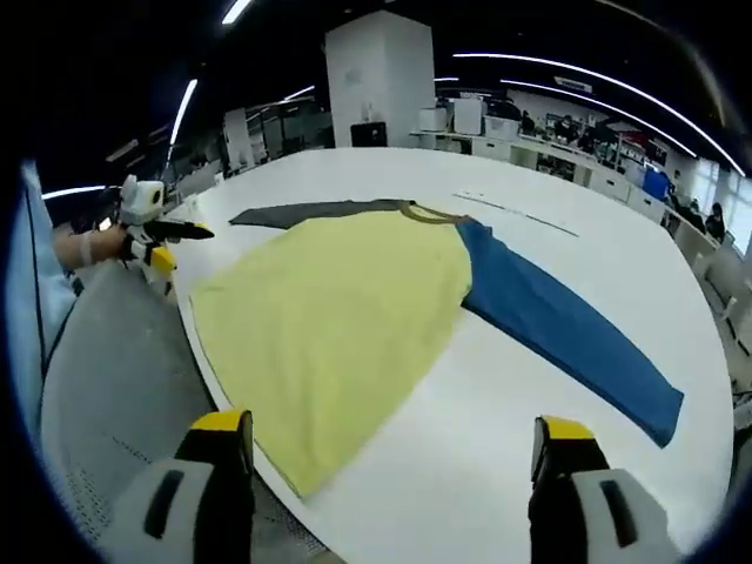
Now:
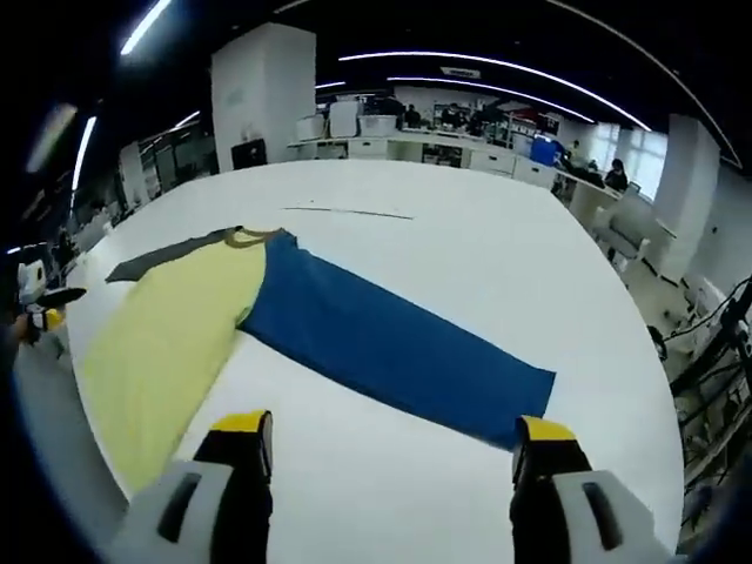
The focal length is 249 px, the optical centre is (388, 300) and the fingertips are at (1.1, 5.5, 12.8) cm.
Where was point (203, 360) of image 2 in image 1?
[420, 328]
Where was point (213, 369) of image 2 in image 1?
[437, 341]
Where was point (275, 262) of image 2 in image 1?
[477, 247]
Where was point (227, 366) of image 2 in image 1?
[452, 339]
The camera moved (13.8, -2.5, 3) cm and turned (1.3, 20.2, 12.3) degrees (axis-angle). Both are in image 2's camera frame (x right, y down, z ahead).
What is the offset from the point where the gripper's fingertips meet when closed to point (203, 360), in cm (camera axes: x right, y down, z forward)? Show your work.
Match in image 1: (420, 328)
Lens distortion: too large to triangulate
Depth by eye ≈ 19.2 cm
Right of the camera ≈ -18.3 cm
Down from the camera ≈ 5.9 cm
Offset = (right, down, depth) - fingertips = (-18.3, 5.9, 19.2) - (1.1, 5.5, 12.8) = (-19.4, 0.4, 6.4) cm
Between the fingers? no
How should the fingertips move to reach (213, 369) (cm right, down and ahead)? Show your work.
Match in image 1: (437, 341)
Lens distortion: too large to triangulate
Depth by eye ≈ 18.6 cm
Right of the camera ≈ -16.6 cm
Down from the camera ≈ 6.5 cm
Offset = (right, down, depth) - fingertips = (-16.6, 6.5, 18.6) - (1.1, 5.5, 12.8) = (-17.7, 1.0, 5.8) cm
Between the fingers? no
